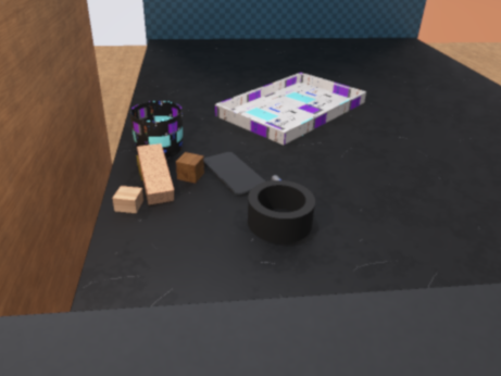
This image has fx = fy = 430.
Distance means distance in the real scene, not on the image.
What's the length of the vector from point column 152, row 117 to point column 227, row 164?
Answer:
209 mm.
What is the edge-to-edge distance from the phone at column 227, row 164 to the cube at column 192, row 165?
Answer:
13 mm.
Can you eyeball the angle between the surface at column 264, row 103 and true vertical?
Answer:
90°.
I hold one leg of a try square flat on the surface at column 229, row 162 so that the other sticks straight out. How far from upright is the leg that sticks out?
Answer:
0°.
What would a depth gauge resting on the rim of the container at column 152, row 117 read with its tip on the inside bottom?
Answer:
78 mm.
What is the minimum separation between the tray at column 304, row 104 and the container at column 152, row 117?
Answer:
151 mm.
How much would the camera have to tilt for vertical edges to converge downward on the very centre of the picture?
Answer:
56°.
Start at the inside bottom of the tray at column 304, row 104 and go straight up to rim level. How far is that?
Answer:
26 mm.
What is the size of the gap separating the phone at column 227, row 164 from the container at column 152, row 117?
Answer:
62 mm.
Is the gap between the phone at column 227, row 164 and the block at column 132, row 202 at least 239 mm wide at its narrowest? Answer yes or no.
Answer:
No.
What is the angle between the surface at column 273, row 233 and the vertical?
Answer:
0°.
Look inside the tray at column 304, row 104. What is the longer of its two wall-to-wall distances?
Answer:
338 mm.
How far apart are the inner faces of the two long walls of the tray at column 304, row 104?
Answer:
205 mm.
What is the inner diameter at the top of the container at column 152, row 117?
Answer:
99 mm.
